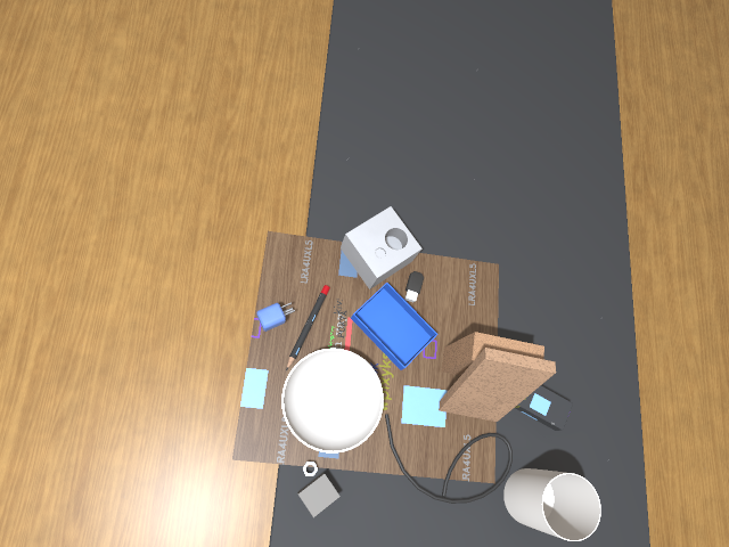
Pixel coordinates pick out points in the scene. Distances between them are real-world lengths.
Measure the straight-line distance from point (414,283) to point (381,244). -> ~4 in.
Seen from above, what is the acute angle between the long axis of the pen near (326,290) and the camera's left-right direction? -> ~66 degrees.
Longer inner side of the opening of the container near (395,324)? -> ~4 in.
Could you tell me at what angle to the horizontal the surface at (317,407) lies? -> ~0 degrees.
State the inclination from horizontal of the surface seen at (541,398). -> ~0 degrees.
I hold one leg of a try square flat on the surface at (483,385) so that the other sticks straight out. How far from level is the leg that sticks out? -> ~18 degrees.
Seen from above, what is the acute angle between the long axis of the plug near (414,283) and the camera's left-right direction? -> ~73 degrees.
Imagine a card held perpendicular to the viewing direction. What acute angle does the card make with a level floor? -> ~19 degrees.
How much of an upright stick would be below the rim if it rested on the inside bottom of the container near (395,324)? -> ~1 in.
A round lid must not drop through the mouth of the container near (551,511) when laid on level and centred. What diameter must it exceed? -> ~3 in.
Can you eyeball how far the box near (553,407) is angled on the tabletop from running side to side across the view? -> ~28 degrees.
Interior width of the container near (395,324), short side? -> ~3 in.
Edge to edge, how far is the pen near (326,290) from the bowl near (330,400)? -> ~1 in.
